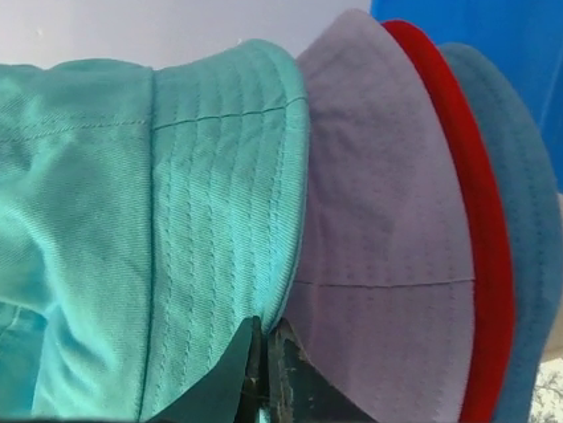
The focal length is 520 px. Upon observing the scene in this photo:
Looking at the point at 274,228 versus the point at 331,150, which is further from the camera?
the point at 331,150

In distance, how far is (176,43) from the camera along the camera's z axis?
33.28 inches

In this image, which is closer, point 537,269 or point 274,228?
point 274,228

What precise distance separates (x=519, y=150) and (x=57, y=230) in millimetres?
152

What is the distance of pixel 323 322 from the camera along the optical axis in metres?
0.156

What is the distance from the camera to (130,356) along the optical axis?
6.00 inches

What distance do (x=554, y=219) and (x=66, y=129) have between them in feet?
0.526

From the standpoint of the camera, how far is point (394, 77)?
179 mm

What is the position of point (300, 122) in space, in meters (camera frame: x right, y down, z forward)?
(0.005, -0.026, 0.152)

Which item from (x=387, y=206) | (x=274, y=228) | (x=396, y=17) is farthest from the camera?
(x=396, y=17)

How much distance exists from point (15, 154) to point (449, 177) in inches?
5.41

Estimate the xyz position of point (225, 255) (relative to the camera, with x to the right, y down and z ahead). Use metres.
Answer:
(-0.016, 0.013, 0.151)

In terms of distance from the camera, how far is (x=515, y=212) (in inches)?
6.81

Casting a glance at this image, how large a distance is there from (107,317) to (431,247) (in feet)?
0.332

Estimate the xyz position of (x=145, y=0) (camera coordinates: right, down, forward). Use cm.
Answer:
(-21.4, -32.9, 82.5)

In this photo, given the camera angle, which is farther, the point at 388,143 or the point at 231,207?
the point at 388,143

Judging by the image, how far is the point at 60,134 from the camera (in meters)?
0.162

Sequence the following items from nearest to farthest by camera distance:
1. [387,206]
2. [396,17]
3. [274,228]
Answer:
[274,228]
[387,206]
[396,17]

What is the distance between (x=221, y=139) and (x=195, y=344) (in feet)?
0.203

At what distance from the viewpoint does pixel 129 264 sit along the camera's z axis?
0.156m

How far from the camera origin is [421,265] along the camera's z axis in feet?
0.525

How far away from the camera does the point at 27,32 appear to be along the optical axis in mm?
787

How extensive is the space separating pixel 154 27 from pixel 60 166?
2.431 feet
